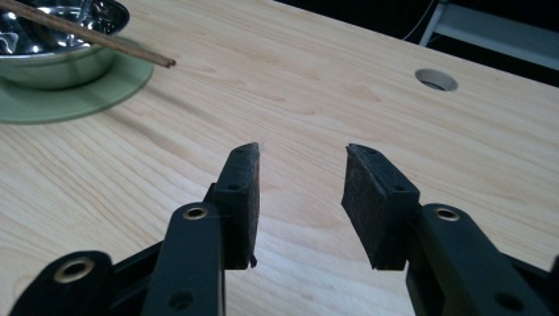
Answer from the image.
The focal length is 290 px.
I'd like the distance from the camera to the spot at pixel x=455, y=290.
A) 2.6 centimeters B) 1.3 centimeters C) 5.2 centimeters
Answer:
C) 5.2 centimeters
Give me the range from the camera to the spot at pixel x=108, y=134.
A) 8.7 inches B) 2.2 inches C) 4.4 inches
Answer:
A) 8.7 inches
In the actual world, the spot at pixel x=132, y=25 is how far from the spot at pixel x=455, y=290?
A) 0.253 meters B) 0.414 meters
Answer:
B) 0.414 meters
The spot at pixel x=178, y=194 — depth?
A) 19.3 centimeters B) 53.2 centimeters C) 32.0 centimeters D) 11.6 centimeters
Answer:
A) 19.3 centimeters
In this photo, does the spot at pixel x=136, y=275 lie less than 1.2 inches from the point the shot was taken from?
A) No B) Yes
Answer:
A) No
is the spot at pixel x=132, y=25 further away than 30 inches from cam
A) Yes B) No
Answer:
B) No
